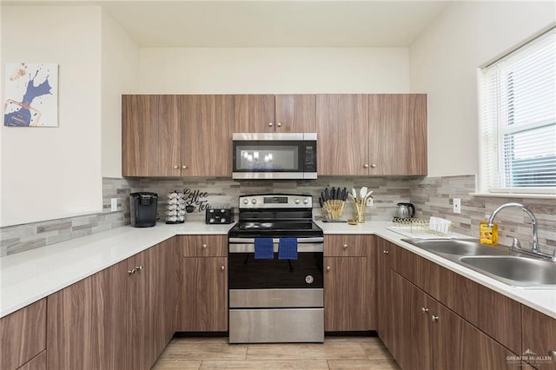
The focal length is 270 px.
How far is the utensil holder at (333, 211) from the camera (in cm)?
269.7
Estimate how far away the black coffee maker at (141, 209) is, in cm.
235.5
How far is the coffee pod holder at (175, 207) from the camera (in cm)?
260.0
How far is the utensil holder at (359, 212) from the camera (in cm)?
270.7
